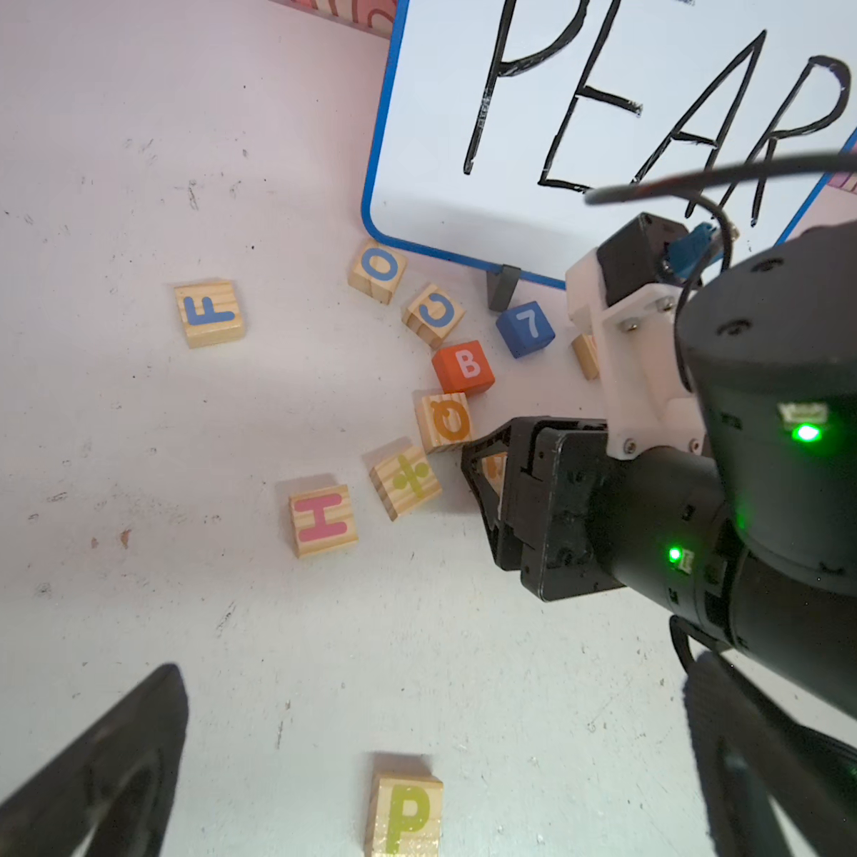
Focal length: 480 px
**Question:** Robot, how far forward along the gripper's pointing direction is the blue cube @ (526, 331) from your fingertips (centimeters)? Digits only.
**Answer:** 25.2

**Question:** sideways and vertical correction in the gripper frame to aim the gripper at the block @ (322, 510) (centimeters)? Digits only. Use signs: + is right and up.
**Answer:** -4.7, -5.8

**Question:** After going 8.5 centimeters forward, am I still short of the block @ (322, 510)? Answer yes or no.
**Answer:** yes

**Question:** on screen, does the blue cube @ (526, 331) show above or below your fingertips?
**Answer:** above

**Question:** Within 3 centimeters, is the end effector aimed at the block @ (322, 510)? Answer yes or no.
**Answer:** no

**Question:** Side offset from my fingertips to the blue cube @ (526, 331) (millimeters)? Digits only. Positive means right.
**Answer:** 75

